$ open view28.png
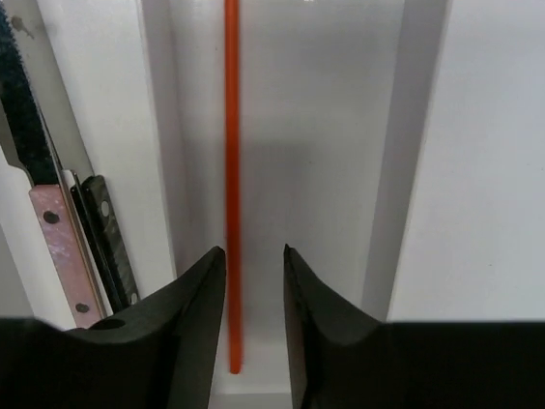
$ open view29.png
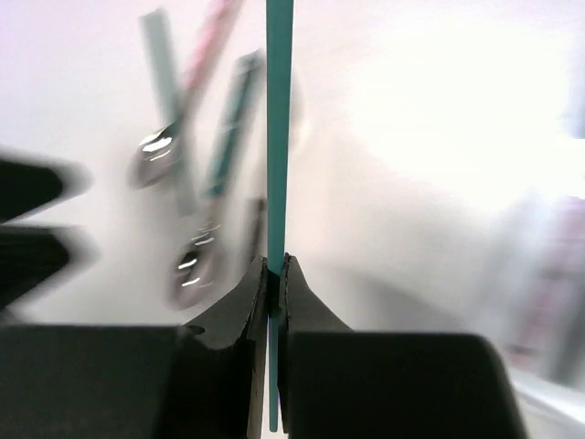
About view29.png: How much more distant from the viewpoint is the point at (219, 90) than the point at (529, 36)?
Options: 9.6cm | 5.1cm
9.6cm
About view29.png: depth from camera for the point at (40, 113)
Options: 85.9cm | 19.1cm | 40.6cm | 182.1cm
40.6cm
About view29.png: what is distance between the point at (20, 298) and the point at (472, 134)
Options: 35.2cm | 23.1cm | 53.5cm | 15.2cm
23.1cm
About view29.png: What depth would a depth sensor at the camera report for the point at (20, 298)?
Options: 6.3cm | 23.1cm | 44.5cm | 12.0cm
12.0cm
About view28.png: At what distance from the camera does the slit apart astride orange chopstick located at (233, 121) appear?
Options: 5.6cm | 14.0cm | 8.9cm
14.0cm
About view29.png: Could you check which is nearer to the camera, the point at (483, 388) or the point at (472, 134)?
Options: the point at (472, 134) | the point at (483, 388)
the point at (483, 388)
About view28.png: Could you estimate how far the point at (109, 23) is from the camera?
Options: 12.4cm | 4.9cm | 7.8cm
12.4cm
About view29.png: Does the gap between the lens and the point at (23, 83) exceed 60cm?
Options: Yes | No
No
